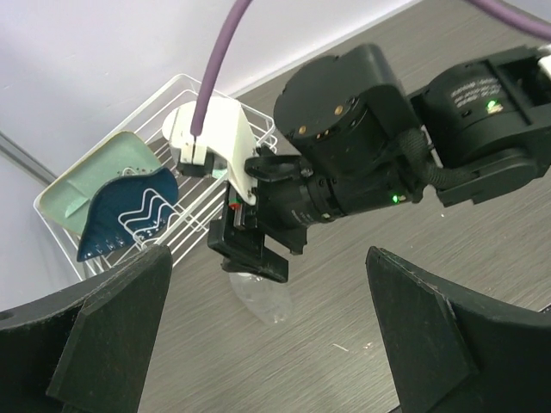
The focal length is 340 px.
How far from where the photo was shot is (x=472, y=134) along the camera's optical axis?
0.195 m

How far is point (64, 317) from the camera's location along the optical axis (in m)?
0.074

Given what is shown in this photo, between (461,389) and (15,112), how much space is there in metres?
0.827

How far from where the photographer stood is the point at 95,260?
0.628 metres

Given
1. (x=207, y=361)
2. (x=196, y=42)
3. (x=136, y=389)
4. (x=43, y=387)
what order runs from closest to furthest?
(x=43, y=387) < (x=136, y=389) < (x=207, y=361) < (x=196, y=42)

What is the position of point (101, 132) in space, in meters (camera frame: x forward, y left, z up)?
(0.764, 0.399, 0.174)

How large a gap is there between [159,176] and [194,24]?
0.334m

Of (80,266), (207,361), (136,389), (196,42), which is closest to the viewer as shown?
(136,389)

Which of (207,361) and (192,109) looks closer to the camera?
(192,109)

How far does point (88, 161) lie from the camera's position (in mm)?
622

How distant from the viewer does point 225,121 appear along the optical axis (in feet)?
0.763

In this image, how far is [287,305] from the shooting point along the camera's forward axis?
543mm

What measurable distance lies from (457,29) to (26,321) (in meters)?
0.980

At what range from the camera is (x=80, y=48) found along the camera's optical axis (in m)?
0.625

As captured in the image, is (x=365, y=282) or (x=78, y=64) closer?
(x=365, y=282)

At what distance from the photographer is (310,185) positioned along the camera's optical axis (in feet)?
0.830

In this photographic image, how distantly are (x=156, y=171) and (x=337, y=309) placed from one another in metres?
0.385

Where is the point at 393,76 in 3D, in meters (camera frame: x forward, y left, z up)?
(0.172, -0.060, 0.068)

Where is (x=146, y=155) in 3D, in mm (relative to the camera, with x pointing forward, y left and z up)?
(684, 263, 108)

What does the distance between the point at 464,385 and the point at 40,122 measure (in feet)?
2.740

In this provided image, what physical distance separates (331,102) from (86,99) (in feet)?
2.274

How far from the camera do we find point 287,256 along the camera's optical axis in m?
0.591
